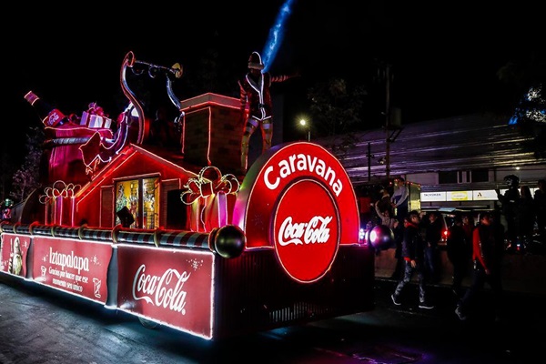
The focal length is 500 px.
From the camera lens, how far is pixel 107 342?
738 cm

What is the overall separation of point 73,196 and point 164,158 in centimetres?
412

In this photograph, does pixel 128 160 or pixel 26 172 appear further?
pixel 26 172

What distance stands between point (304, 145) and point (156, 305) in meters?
3.09

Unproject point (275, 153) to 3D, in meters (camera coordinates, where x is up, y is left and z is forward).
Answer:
(0.38, -0.03, 6.66)

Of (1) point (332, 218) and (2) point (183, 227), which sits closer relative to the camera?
(1) point (332, 218)

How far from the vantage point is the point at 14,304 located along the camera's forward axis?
34.8 ft

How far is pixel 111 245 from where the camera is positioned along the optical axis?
842 cm

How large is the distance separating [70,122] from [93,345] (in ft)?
31.0

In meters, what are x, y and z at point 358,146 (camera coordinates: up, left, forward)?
(2.09, -4.99, 29.02)

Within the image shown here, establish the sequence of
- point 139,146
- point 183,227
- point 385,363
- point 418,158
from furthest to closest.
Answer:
point 418,158, point 139,146, point 183,227, point 385,363

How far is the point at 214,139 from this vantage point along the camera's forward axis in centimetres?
1023

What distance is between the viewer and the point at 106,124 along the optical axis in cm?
1486

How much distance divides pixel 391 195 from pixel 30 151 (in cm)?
3559

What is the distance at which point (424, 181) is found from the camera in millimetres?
27750

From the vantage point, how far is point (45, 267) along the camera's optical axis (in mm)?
11148

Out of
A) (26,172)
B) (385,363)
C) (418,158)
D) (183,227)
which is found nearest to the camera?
(385,363)

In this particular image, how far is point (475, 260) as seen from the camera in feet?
30.9

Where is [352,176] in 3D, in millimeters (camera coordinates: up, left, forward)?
(347, -4667, 29312)

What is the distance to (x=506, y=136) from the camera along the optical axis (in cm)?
2308

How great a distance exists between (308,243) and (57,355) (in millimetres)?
3705

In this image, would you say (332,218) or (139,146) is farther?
(139,146)

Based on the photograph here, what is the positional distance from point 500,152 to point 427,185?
502 centimetres
